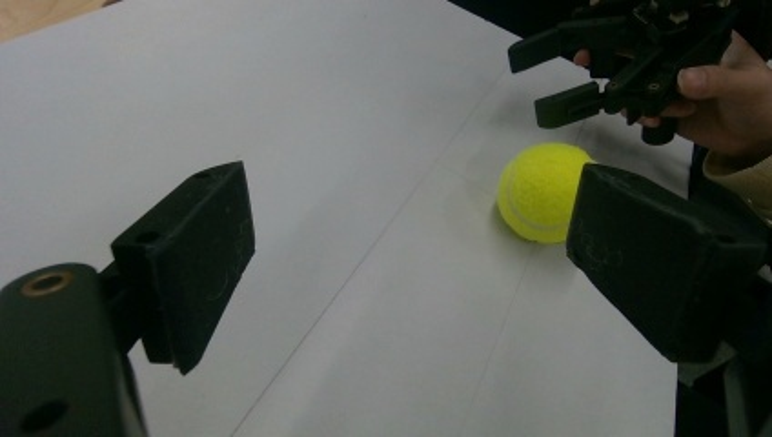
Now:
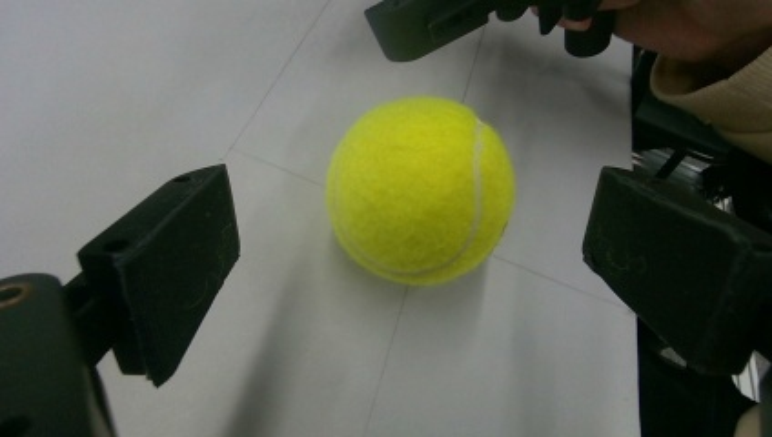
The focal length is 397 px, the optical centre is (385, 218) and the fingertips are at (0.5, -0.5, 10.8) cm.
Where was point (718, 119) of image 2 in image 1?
[751, 196]
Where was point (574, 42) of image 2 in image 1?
[648, 134]
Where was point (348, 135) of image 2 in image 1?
[513, 161]
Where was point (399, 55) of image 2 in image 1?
[547, 124]
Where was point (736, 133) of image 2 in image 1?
[765, 209]
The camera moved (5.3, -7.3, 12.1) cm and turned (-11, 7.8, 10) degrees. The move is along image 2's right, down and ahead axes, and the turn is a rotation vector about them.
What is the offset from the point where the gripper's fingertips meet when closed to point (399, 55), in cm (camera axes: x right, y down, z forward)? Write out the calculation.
In image 1: (547, 124)
Lens distortion: small
With the camera's turn undone = (547, 124) rotated by (11, -7.8, -10) degrees = (471, 21)
Shift in x = 471 - 399 = 72 px
Pixels from centre = 471 - 385 = 86 px
Depth = (focal length × move right - pixels from centre × move ahead) / shift = (397 × 5.3 - 86 × 12.1) / 72 = (2104.1 - 1040.6) / 72 = 1063.5 / 72 = 14.8 cm
Right of the camera = (x - centre x) × depth / focal length = (399 - 385) × 14.8 / 397 = 0.5 cm
Down from the camera = (y - centre y) × depth / focal length = (55 - 218) × 14.8 / 397 = -6.1 cm
From the fingertips = (right, down, depth) - fingertips = (0.5, -6.1, 14.8) - (0.5, -0.5, 10.8) = (0.0, -5.6, 4.0) cm
Between the fingers? no
